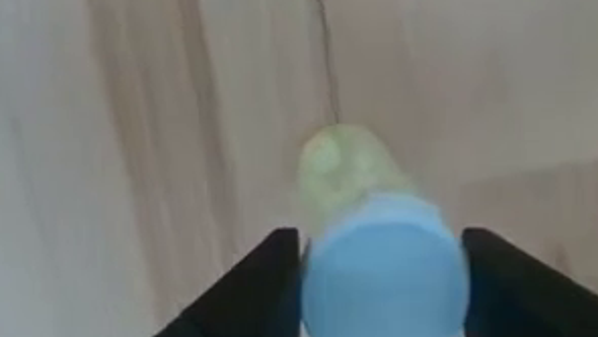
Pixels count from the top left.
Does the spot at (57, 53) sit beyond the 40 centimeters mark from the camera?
no

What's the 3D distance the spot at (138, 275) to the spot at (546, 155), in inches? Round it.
roughly 4 inches

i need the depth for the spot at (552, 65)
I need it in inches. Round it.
Its depth is about 6 inches.

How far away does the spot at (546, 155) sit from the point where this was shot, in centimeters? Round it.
That's 16 centimeters.

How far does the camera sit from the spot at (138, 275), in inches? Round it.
I'd say 7 inches.

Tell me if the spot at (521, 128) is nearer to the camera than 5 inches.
no

